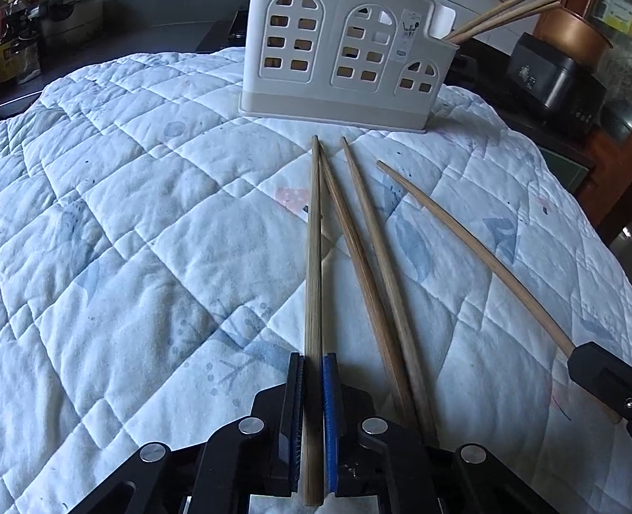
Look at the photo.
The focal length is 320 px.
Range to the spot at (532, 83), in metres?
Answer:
0.662 m
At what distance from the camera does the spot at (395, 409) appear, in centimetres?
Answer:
12.3 cm
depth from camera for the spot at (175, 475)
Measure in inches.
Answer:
2.4 in
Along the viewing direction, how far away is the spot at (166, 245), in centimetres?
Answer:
15.6 cm
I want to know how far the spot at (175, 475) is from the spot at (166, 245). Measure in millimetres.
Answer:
121 mm
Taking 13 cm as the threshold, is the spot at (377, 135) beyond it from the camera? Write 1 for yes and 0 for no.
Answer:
1
